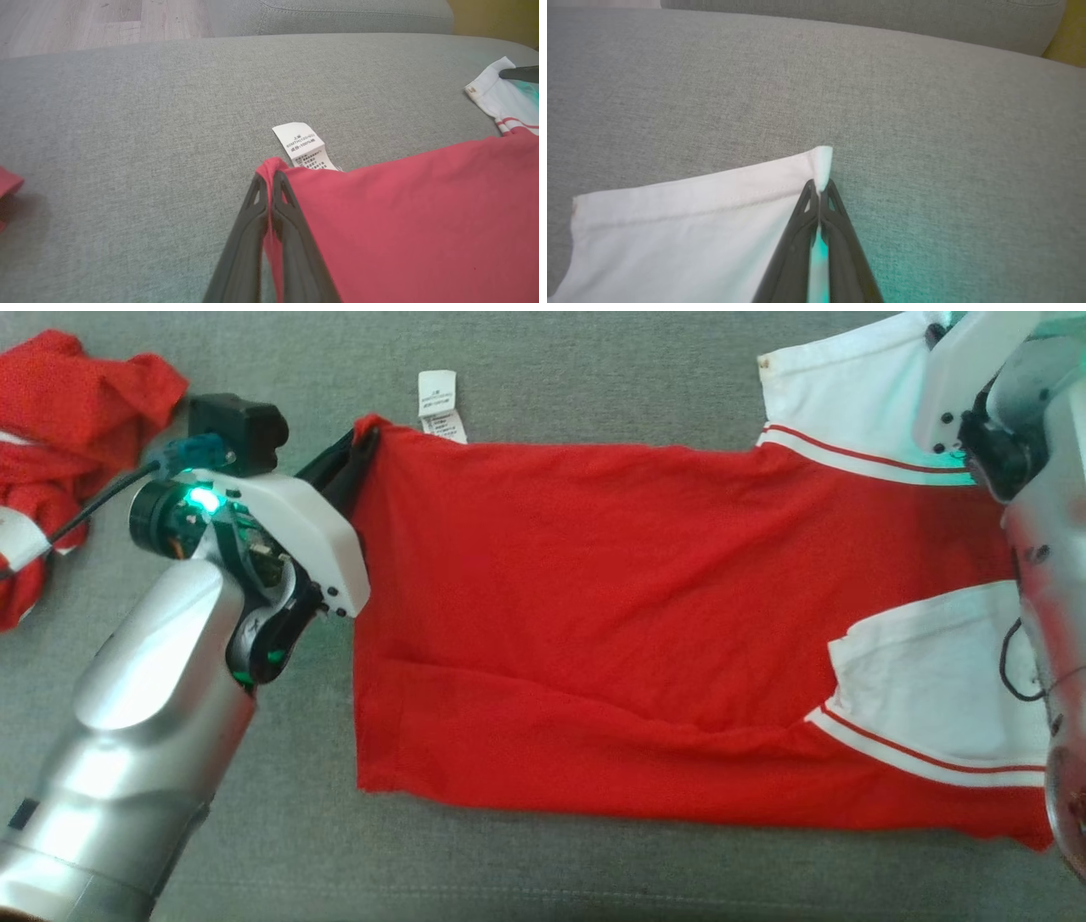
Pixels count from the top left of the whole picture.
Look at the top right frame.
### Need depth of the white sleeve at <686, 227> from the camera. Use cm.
9.4 cm

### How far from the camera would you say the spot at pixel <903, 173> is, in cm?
10.5 cm

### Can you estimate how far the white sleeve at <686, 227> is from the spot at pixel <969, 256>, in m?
0.131 m

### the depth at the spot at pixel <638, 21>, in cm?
15.0 cm

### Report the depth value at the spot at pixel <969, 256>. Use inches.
3.7 in

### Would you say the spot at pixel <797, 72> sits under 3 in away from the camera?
nope

